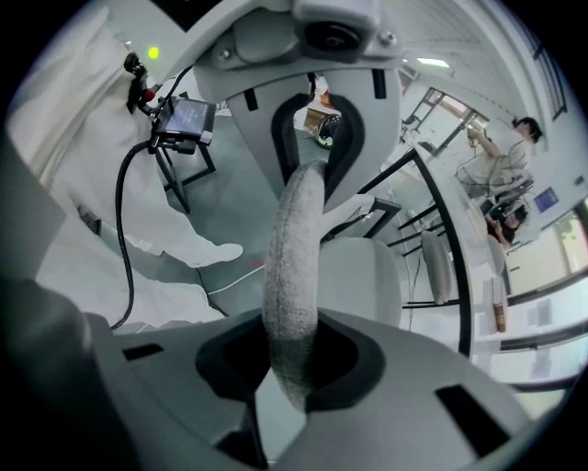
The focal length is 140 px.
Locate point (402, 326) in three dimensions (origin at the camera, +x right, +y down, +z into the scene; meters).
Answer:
(0.887, 0.730, 0.863)

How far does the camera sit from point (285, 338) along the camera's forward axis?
2.57 inches

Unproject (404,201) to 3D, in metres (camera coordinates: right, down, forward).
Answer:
(1.392, -0.475, 1.476)

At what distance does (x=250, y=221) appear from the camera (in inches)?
37.04

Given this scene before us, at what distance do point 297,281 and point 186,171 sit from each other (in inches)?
57.29

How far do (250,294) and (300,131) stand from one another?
1963mm

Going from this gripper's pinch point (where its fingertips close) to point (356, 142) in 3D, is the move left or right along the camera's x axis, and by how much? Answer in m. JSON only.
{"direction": "right", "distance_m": 0.041}

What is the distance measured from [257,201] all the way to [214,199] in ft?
1.106

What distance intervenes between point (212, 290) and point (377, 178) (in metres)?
1.231

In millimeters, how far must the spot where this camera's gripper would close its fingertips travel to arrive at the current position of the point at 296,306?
42

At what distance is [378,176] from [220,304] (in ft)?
4.073

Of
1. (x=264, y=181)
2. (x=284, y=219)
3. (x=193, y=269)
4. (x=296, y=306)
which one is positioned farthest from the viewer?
(x=264, y=181)

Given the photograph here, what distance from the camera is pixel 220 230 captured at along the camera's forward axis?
87.4 centimetres

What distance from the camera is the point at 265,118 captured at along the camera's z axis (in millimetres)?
64

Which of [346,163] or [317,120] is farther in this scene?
[317,120]

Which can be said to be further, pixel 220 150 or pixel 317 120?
pixel 317 120

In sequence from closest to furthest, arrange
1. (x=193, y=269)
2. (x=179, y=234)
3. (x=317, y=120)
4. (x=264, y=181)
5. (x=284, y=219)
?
(x=284, y=219), (x=179, y=234), (x=193, y=269), (x=264, y=181), (x=317, y=120)

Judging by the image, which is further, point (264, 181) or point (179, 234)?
point (264, 181)

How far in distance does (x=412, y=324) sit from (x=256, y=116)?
157.6 cm

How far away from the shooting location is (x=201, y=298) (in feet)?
1.961

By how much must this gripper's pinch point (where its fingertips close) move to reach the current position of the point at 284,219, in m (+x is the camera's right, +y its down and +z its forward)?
(-0.001, -0.065, -0.017)

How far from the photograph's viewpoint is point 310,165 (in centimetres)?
10.1

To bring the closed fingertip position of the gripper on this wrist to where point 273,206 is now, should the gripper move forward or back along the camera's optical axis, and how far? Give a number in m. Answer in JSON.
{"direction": "forward", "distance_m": 0.912}

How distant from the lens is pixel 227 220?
0.910 meters

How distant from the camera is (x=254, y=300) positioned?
75.5 cm

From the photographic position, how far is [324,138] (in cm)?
138.6

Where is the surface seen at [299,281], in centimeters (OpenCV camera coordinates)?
(0.2, 2.4, 7.3)
